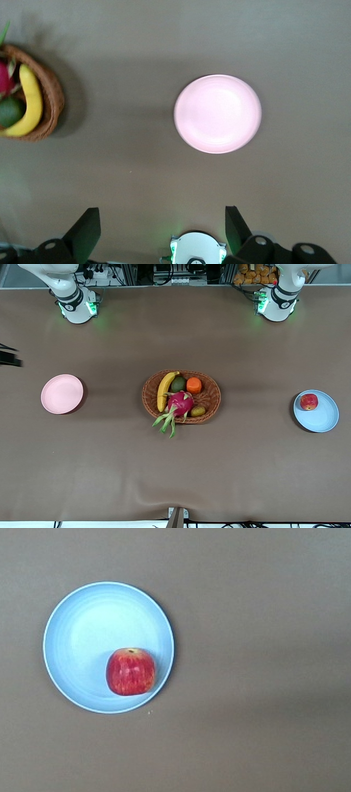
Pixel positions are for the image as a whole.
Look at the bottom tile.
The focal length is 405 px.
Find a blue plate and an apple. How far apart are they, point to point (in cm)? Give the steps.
Blue plate: pixel (84, 638), depth: about 62.8 cm
Apple: pixel (130, 672), depth: about 57.2 cm
Offset across the image: about 9.2 cm
Depth offset = 62.8 - 57.2 = 5.6 cm
Total distance = sqrt(offset across the image^2 + depth offset^2) = sqrt(9.2^2 + 5.6^2) = 10.8 cm
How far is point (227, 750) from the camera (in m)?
0.651
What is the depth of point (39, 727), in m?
0.662
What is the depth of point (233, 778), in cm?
65.9
